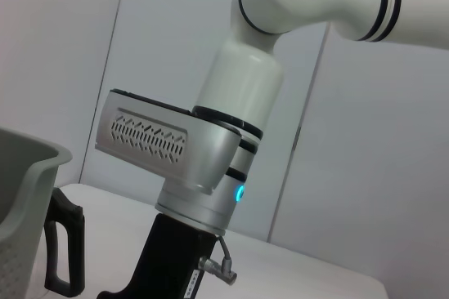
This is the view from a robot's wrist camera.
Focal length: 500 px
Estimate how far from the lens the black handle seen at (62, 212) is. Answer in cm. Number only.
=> 50
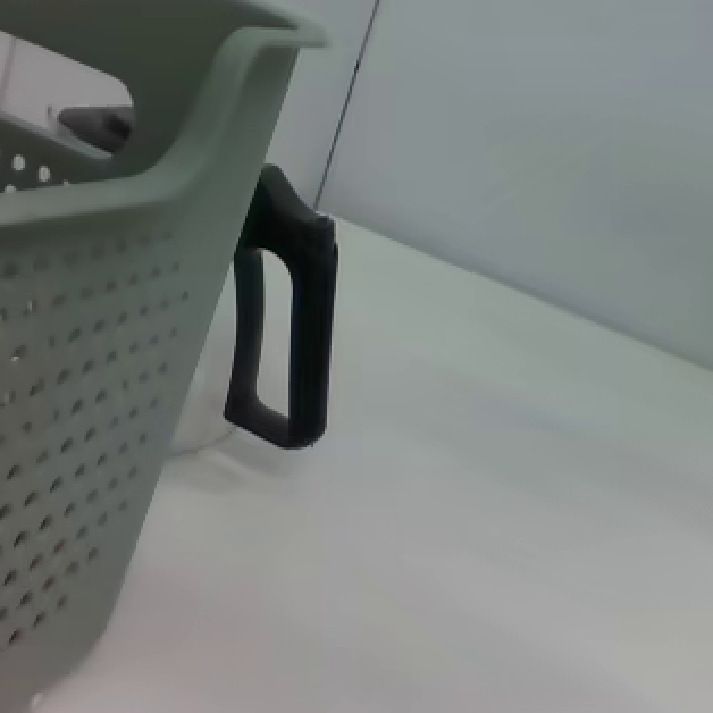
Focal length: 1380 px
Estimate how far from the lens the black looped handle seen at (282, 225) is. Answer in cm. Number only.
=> 51
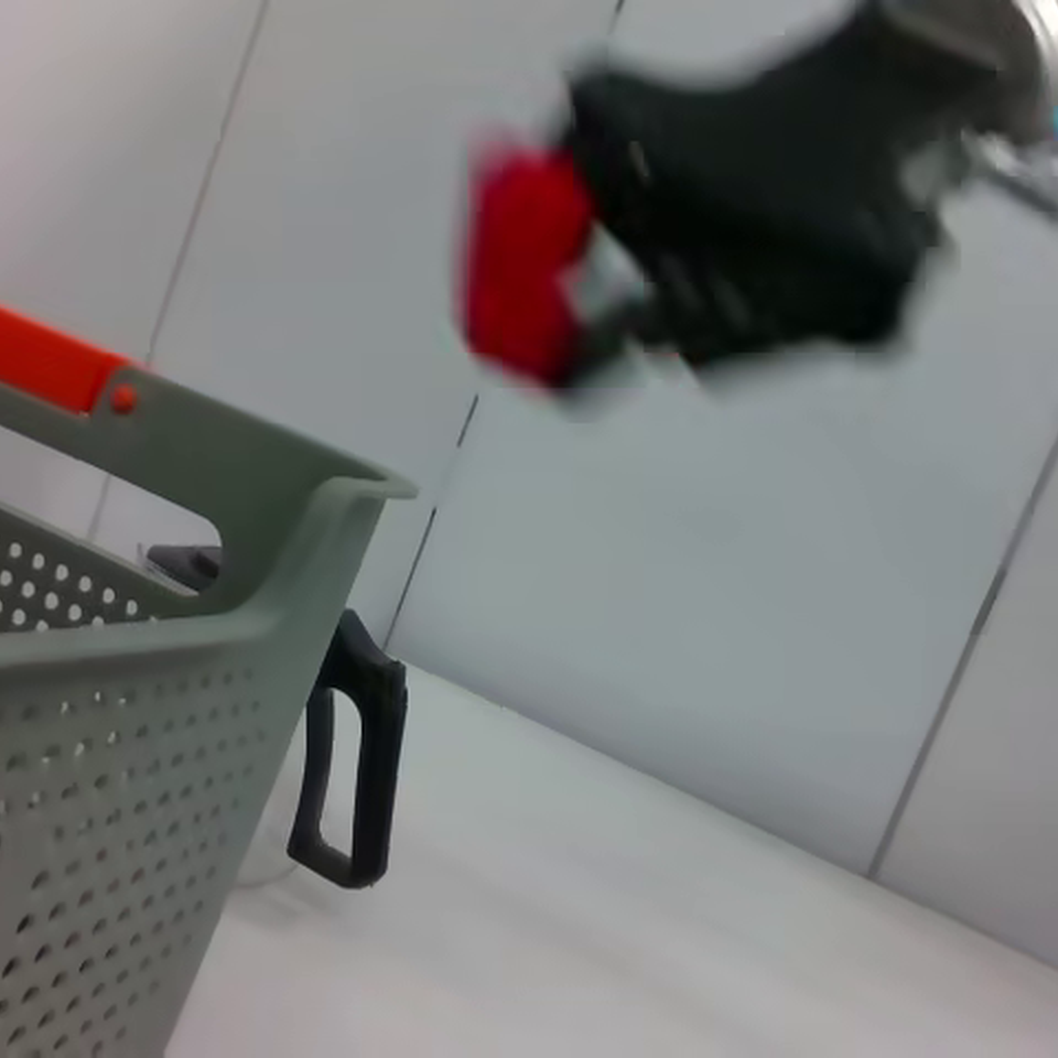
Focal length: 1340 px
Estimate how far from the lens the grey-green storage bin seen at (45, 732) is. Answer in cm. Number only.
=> 26
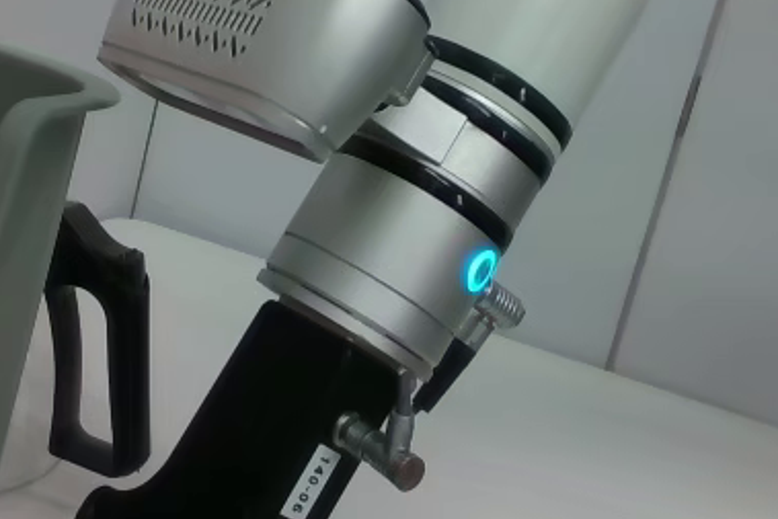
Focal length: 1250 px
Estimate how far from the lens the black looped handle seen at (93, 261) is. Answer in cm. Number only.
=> 49
